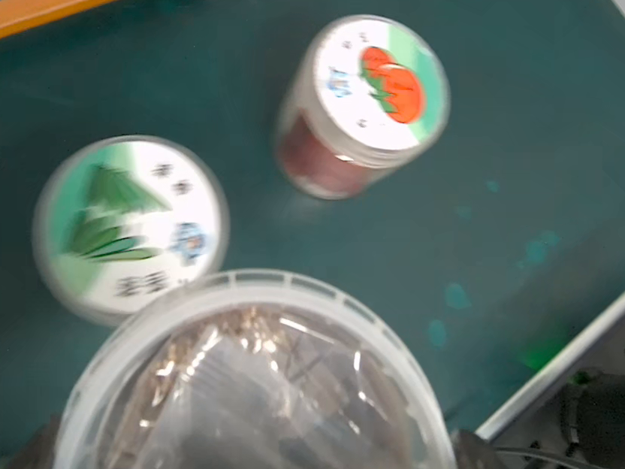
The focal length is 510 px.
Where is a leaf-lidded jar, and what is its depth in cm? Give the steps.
Position in the image: (131, 225)
Edges: (38, 269), (212, 175)
Span in pixels = sqrt((212 - 38)^2 + (269 - 175)^2) = 198 px
Physical span ≈ 8.7 cm
Depth = focal length * physical span / span in pixels = 510 * 8.7 / 198 = 22.4 cm
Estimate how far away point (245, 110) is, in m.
0.355
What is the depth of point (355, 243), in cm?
34.6
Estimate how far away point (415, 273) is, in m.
0.350
